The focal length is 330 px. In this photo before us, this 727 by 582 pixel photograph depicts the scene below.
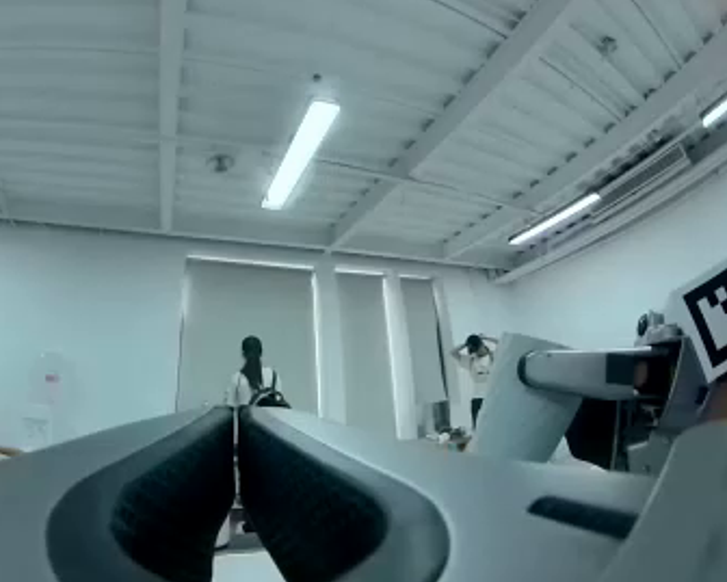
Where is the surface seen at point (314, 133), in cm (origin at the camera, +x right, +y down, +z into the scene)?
(-27.6, -105.3, 203.5)

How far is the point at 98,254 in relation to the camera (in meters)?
2.910

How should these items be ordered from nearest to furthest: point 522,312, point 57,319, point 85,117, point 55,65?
1. point 55,65
2. point 85,117
3. point 57,319
4. point 522,312

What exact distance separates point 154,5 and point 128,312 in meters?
3.069

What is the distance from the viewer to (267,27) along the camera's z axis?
157.9cm

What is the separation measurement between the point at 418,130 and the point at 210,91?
1.828 m

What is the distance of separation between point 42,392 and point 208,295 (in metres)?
2.238

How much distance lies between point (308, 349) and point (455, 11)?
11.984 feet

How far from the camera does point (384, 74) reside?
2.176m

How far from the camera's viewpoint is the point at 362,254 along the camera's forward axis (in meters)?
4.766

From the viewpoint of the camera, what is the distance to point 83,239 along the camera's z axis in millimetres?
2832

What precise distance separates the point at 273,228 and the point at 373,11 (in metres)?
2.781

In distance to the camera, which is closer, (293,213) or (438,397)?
(293,213)

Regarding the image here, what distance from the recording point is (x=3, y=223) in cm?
226.5

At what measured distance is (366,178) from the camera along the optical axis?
133.99 inches

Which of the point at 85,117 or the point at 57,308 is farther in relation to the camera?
the point at 57,308

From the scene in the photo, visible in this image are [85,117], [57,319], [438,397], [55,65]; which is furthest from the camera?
[438,397]

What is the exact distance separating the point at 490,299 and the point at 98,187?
19.997 feet

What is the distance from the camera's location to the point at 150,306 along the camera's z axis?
314.0 centimetres

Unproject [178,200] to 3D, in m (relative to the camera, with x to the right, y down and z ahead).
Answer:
(-1.979, -1.000, 3.074)

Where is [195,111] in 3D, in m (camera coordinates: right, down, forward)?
(-1.206, -1.399, 2.035)

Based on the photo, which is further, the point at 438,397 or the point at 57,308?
the point at 438,397

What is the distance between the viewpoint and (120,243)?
10.097ft
